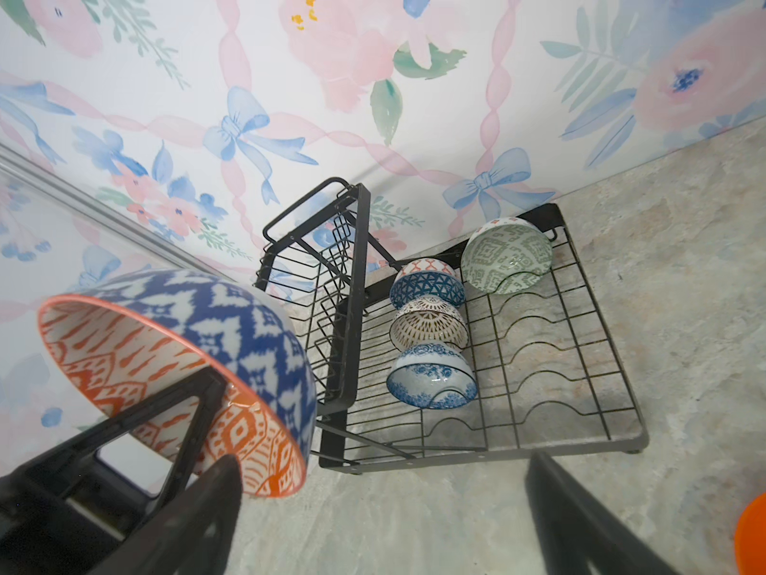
Looking at this photo directly, which side of the picture is the green-white bowl near [509, 250] on, right or left?
=> right
If the wrist turned the camera away from the green-white bowl near [509, 250], would it be turning right or left?
=> left
